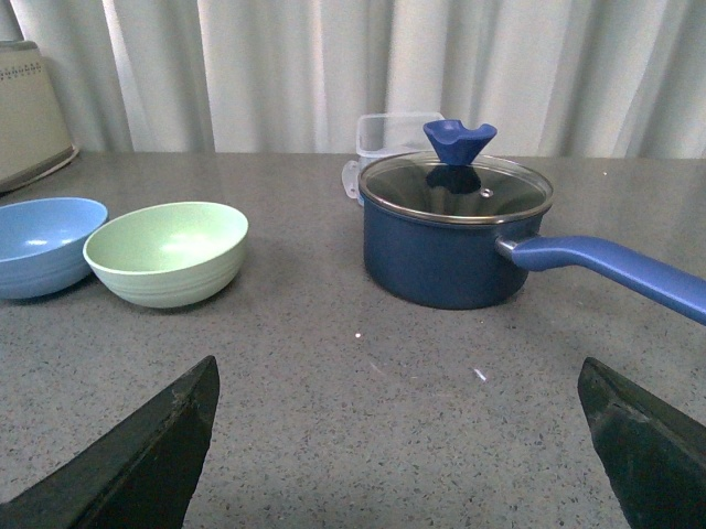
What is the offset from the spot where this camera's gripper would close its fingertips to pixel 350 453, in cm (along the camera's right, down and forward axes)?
(-1.0, 8.7, 16.0)

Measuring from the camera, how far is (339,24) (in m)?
0.672

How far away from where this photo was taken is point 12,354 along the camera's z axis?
334mm

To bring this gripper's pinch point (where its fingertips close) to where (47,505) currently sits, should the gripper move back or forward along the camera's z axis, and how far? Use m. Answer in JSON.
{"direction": "back", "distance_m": 0.041}

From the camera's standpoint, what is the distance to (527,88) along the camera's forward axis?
719 millimetres

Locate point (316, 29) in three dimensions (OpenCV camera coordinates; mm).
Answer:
(-59, -377, 683)

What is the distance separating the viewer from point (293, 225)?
0.533m

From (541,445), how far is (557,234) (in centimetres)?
32.1

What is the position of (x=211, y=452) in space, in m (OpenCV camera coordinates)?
(-0.085, 0.109, 0.260)

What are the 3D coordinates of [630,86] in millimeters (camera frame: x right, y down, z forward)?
(454, -301, 712)

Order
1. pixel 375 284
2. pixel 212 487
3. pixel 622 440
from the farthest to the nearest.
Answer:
pixel 375 284 > pixel 212 487 > pixel 622 440

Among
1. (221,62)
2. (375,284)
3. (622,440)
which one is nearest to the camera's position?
(622,440)

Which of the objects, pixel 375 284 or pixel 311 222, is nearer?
pixel 375 284

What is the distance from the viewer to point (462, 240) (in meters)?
0.340

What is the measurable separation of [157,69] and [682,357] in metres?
0.804

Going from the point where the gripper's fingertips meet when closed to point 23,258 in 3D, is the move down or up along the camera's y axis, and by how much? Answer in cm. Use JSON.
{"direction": "up", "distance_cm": 3.2}

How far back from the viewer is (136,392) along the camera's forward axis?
30.1cm

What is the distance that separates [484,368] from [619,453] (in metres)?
0.242

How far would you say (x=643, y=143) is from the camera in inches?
31.58

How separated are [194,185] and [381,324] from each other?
0.426 m

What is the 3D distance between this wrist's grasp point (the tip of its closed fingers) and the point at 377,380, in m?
0.218

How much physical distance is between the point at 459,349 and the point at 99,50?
0.765 m

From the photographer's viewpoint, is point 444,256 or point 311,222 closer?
point 444,256

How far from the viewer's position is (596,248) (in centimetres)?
27.7

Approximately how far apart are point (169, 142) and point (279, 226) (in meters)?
0.400

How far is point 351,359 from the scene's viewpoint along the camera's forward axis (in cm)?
33.0

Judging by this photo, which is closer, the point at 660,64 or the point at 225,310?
the point at 225,310
